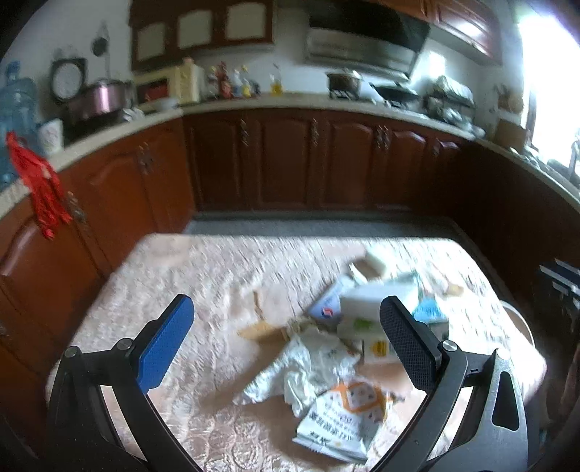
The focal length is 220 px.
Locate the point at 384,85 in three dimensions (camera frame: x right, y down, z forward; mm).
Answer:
(675, -1059, 1183)

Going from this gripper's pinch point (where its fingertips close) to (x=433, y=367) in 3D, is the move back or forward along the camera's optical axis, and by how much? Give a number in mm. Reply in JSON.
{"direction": "back", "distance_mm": 75}

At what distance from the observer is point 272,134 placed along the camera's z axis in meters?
1.168

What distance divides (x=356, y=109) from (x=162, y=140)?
1048mm

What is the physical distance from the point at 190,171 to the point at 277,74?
0.923 m

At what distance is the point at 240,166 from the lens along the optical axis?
1272mm

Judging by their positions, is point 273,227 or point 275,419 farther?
point 273,227

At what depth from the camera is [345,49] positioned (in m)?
1.211

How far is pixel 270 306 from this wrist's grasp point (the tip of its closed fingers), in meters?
0.228

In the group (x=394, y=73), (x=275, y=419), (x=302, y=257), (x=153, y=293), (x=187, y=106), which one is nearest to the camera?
(x=275, y=419)

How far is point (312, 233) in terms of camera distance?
139.7 centimetres

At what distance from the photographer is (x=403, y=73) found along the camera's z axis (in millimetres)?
1289

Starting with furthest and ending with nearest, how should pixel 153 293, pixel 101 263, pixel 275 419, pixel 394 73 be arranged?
pixel 394 73 > pixel 101 263 > pixel 153 293 > pixel 275 419

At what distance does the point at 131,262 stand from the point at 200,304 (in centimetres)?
20.6

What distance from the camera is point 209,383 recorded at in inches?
9.08

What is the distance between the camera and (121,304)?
31.0 centimetres

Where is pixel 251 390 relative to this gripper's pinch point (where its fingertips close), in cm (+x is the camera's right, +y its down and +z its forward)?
(-3.8, 12.6, 6.4)

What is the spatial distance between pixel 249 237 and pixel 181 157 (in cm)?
95.6

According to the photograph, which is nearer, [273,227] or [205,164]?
[205,164]

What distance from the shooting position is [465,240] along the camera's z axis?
1332mm

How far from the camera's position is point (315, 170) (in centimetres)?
130.6

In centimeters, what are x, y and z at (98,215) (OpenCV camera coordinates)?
(-60.8, -7.2, 52.8)

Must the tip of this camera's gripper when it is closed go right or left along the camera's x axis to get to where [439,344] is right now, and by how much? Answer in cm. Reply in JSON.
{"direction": "right", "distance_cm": 6.0}

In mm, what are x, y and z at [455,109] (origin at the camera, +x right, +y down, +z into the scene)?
(1527, -1157, 1334)

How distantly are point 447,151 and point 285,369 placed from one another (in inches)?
66.35

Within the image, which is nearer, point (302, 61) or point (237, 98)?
point (237, 98)

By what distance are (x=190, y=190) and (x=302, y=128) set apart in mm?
779
